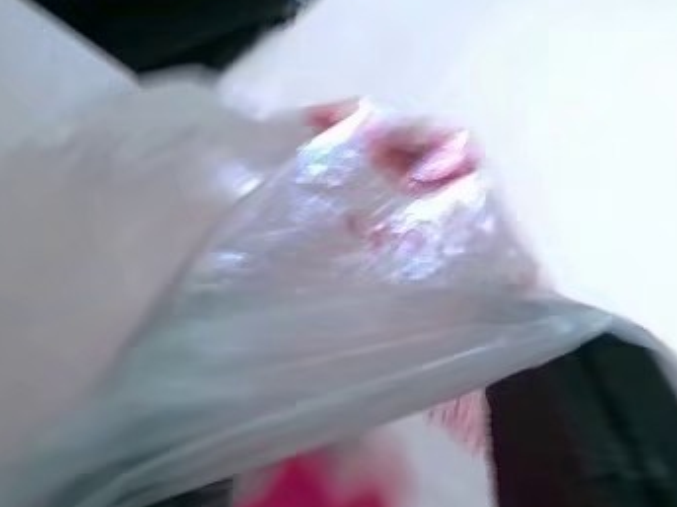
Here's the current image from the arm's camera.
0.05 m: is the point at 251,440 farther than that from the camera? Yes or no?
Yes

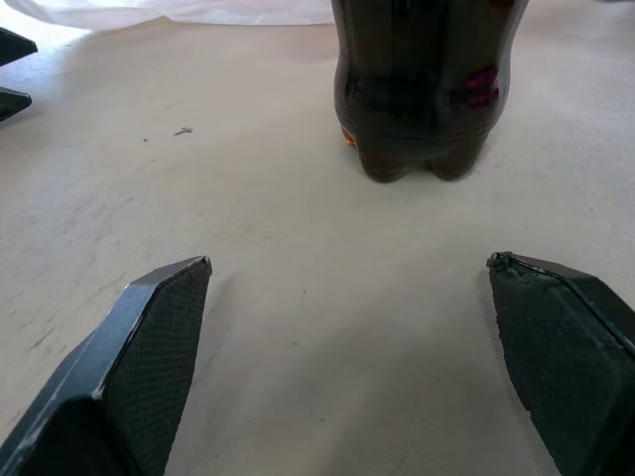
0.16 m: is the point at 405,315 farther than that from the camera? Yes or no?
No

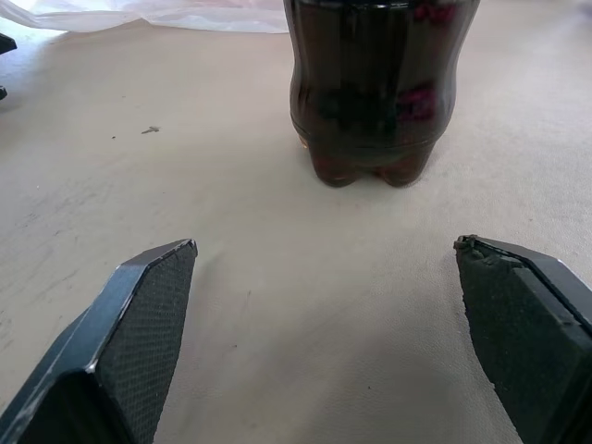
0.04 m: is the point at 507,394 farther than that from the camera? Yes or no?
Yes

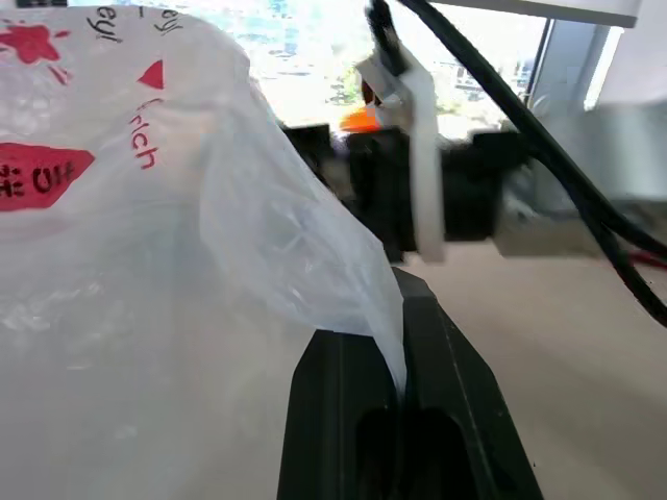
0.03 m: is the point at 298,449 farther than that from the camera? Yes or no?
Yes

